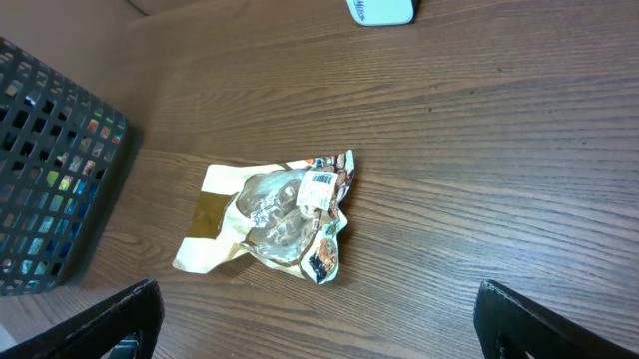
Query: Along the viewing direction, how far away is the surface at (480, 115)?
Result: 33 centimeters
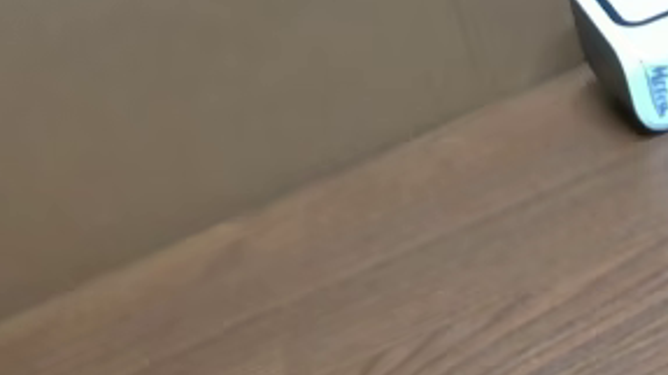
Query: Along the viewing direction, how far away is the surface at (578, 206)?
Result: 45 centimeters
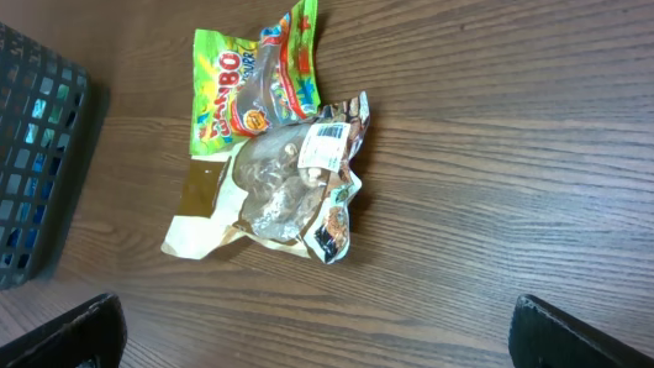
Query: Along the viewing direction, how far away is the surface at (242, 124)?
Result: 42 centimeters
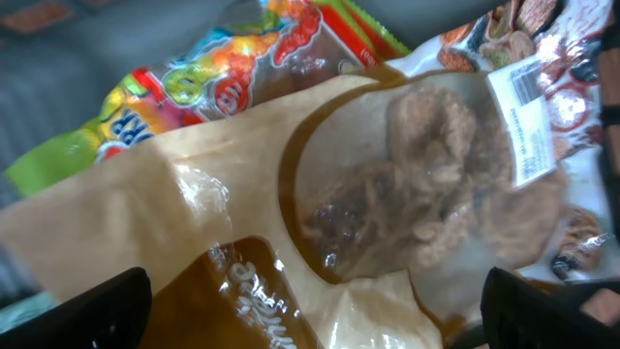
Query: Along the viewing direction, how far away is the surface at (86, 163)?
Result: 15 centimeters
